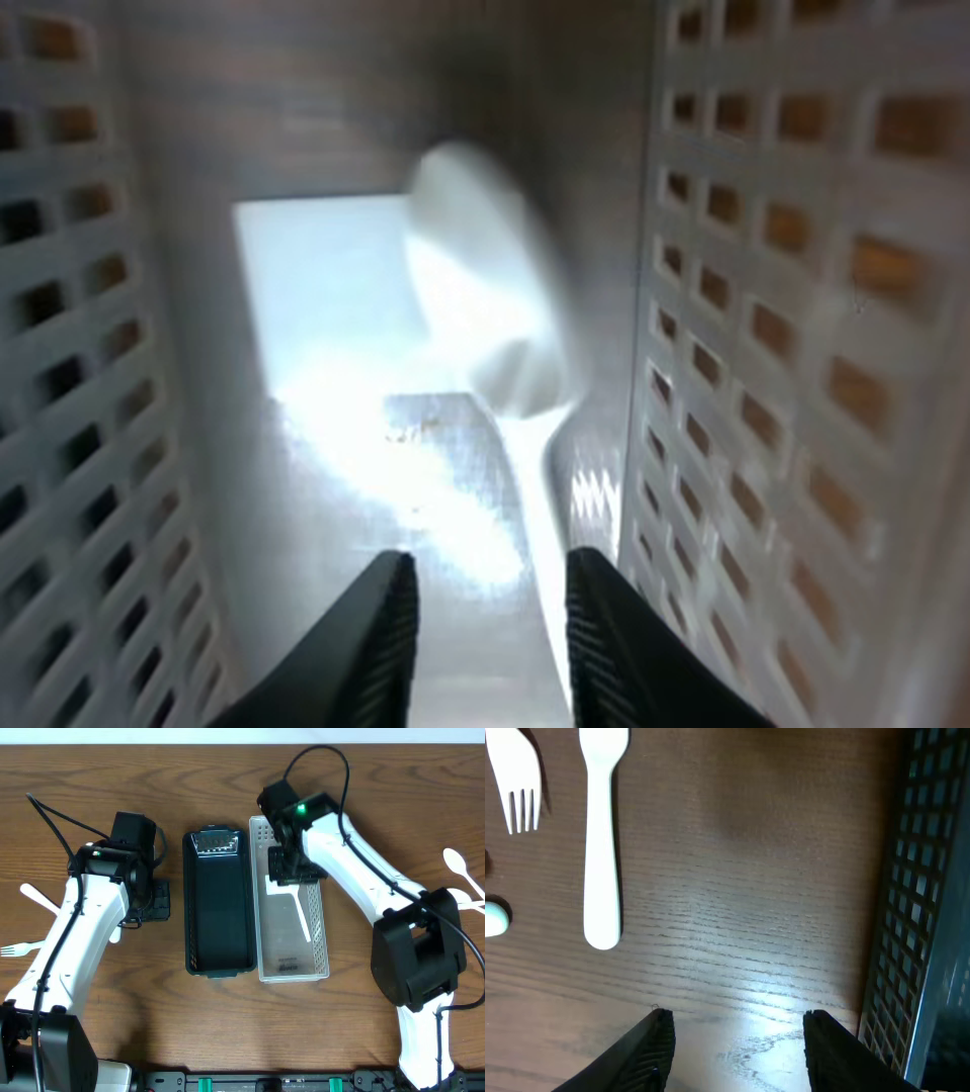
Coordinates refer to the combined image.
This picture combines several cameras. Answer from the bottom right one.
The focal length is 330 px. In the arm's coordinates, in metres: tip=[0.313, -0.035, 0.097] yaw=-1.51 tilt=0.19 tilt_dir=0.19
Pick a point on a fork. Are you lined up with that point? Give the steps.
Fork: at (516, 768)
Where the gripper would land: (738, 919)
Gap right in the image ≈ -0.122 m
Gap up in the image ≈ 0.085 m
Image right, in the arm's axes = (cos(yaw), sin(yaw)) = (cos(-1.51), sin(-1.51)) = (0.061, -0.998)
Image up, in the arm's axes = (-sin(yaw), cos(yaw)) = (0.998, 0.061)
Move = gap right * image right + gap up * image up = -0.122 * (0.061, -0.998) + 0.085 * (0.998, 0.061) = (0.077, 0.127) m
Target = tip + move = (0.313, -0.035) + (0.077, 0.127) = (0.390, 0.092) m
Length of the move = sqrt(0.077^2 + 0.127^2) = 0.149 m
Lined up (within 0.02 m)? 0.149 >= 0.02, so no
